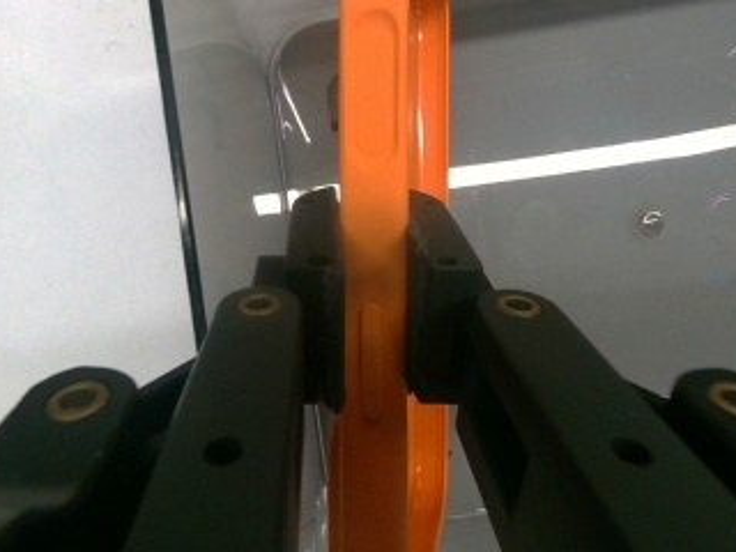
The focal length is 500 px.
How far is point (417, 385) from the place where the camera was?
91 mm

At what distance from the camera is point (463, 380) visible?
88 millimetres

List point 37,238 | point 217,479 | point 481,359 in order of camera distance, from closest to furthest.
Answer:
point 217,479, point 481,359, point 37,238

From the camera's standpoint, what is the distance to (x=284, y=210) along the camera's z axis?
0.530ft

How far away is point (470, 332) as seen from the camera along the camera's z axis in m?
0.084

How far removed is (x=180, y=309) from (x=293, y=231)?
0.083m

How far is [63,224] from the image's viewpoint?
0.528ft

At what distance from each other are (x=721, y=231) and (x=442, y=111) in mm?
97

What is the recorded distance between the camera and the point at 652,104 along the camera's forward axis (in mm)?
164

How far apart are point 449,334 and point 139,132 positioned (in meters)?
0.131

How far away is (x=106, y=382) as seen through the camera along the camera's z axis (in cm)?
6.3

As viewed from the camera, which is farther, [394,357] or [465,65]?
[465,65]

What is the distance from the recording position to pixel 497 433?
77 millimetres

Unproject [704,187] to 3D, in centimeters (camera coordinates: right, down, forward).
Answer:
(10.5, -2.8, 16.4)

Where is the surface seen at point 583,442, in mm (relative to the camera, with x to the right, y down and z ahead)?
(23, 18, 56)

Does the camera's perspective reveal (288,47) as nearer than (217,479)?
No

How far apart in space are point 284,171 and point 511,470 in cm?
11.8

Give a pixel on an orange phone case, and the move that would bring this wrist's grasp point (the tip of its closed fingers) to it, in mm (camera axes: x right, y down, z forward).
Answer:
[382,231], offset (7, -4, -14)
